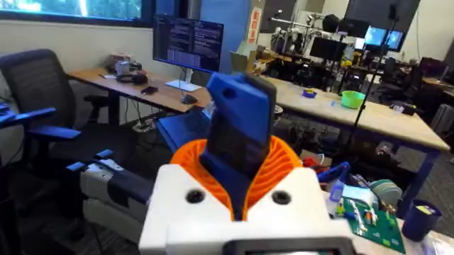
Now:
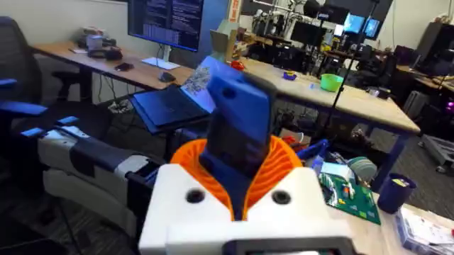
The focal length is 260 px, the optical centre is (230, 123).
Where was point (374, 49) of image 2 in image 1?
[398, 61]
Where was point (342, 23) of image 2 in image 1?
[363, 36]
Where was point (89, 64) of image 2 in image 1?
[117, 89]
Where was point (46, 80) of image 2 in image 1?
[79, 104]
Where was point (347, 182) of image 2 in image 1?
[370, 207]
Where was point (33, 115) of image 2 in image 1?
[68, 139]
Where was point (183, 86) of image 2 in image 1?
[204, 108]
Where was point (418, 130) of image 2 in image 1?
[448, 147]
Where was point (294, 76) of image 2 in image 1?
[314, 93]
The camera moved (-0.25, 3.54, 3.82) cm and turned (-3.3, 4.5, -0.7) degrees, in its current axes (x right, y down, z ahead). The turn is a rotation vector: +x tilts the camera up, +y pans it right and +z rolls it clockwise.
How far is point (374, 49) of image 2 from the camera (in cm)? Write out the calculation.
In image 1: (398, 61)
Lens distortion: small
With the camera's turn undone = (398, 61) rotated by (3.3, -4.5, 0.7) degrees = (373, 50)
Parallax in x = 373 - 374 = -1 px, too small to triangulate
Depth by eye ≈ 668.3 cm
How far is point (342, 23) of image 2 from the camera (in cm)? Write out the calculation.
In image 1: (363, 36)
Lens distortion: small
With the camera's turn undone = (363, 36) rotated by (3.3, -4.5, 0.7) degrees = (342, 24)
Parallax in y = 24 - 23 = 1 px, too small to triangulate
Depth by eye ≈ 637.3 cm
